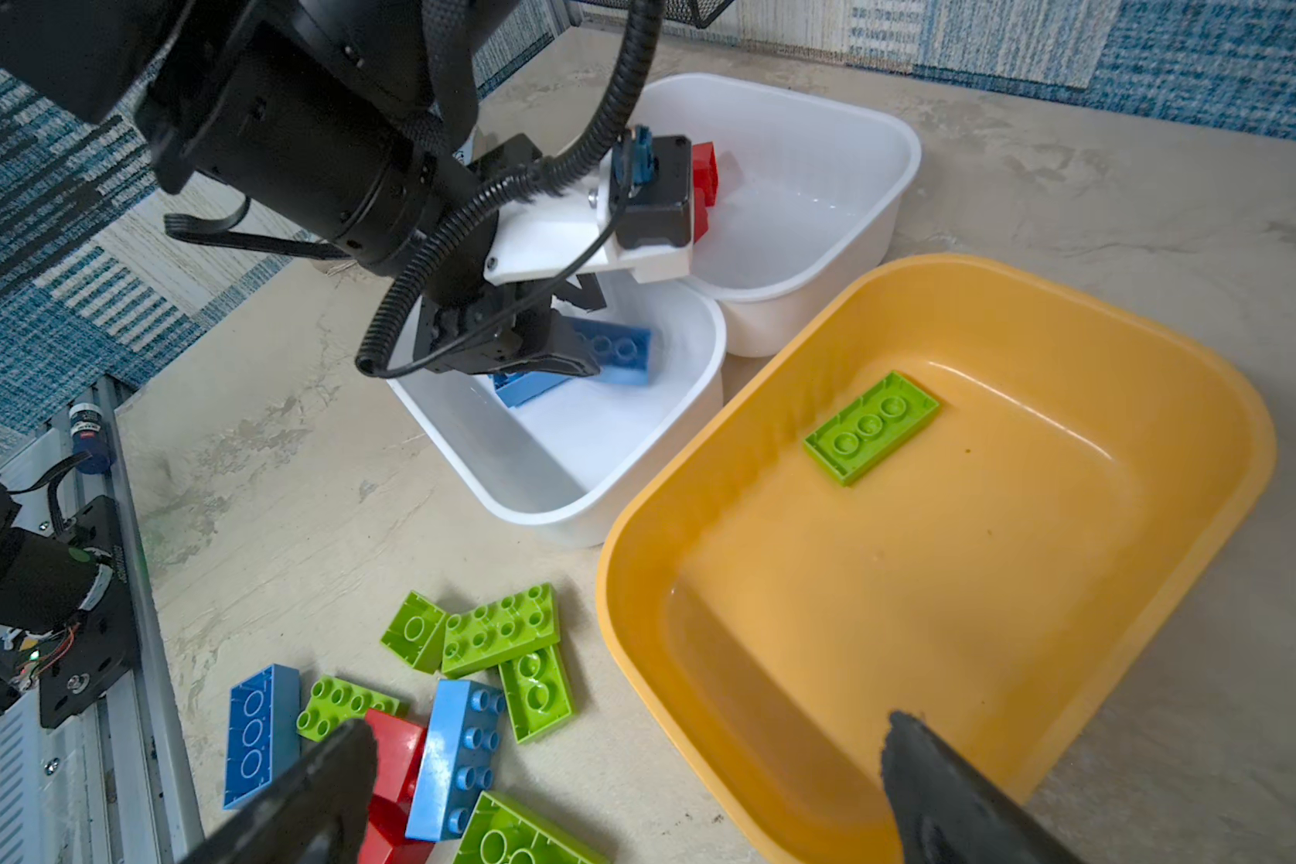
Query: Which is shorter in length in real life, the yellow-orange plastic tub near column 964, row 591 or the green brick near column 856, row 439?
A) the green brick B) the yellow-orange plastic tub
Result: A) the green brick
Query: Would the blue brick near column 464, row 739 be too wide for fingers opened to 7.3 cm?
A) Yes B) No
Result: B) No
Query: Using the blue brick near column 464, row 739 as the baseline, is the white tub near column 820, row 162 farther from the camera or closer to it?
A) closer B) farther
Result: B) farther
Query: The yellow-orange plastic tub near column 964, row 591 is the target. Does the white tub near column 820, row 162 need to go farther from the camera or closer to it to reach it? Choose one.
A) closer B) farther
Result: A) closer
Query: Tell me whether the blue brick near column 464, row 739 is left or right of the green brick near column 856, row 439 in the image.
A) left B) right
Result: A) left
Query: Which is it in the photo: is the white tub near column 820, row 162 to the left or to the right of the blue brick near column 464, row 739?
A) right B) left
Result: A) right
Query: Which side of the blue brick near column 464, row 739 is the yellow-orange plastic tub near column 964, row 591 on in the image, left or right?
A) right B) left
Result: A) right
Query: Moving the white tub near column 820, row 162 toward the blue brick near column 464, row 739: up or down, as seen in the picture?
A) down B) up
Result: A) down
